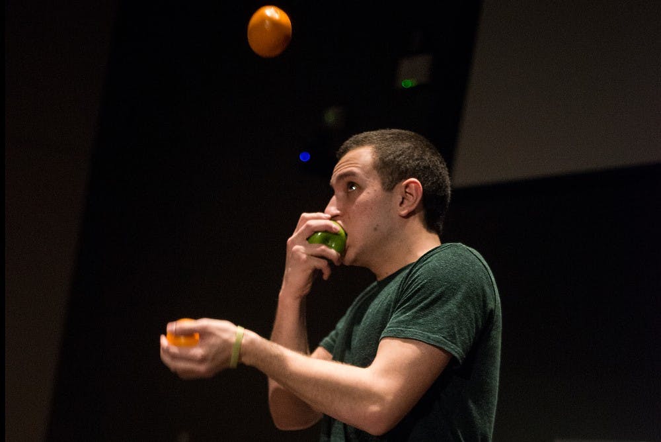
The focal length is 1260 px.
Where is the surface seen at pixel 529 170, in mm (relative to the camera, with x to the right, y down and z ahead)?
(734, -186, 4648)

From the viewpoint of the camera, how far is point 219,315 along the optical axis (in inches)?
227

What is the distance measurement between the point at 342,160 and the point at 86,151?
2.38 metres

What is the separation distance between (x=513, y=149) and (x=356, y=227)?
1.53 metres

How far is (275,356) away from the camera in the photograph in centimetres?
264

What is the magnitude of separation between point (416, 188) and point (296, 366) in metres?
0.92

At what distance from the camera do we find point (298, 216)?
19.1ft

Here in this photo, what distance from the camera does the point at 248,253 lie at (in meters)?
5.89

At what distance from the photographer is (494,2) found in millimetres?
5094

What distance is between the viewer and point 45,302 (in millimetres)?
5539

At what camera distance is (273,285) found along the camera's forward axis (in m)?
5.87

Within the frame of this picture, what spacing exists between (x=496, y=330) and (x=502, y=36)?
7.44 ft

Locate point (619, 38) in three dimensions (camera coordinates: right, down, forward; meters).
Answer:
(0.99, -0.63, 4.32)

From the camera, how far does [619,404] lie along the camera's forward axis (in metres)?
3.96

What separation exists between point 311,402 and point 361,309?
913 mm

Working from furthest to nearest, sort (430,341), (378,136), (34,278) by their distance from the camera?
(34,278) → (378,136) → (430,341)

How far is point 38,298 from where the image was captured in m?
5.52

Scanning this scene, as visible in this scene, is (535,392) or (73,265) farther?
(73,265)

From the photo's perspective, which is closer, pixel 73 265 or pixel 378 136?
pixel 378 136

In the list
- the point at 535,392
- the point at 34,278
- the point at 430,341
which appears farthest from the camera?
the point at 34,278

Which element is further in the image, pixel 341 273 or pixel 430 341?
pixel 341 273

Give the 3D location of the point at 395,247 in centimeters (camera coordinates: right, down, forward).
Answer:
(17, 7, 338)

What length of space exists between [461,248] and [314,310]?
9.36ft
